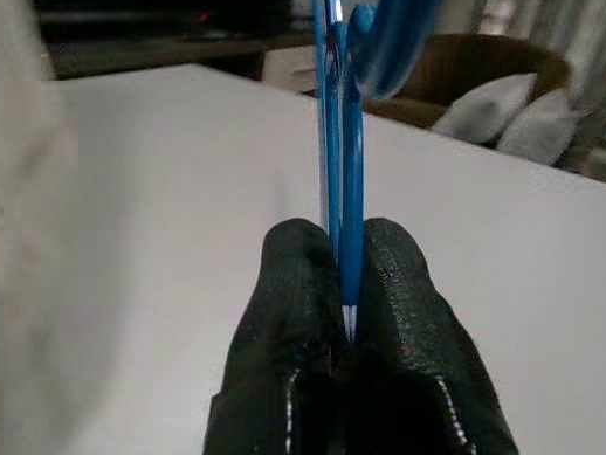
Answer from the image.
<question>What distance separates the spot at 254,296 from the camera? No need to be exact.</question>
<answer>Approximately 3 inches.</answer>
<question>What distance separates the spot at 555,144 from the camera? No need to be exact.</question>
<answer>Approximately 45 inches.</answer>
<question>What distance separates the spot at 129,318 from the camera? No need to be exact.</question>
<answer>Approximately 10 inches.</answer>
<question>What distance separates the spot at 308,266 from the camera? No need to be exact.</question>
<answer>Approximately 3 inches.</answer>
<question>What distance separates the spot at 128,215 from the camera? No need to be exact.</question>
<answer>Approximately 14 inches.</answer>
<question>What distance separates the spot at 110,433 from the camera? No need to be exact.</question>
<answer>Approximately 8 inches.</answer>
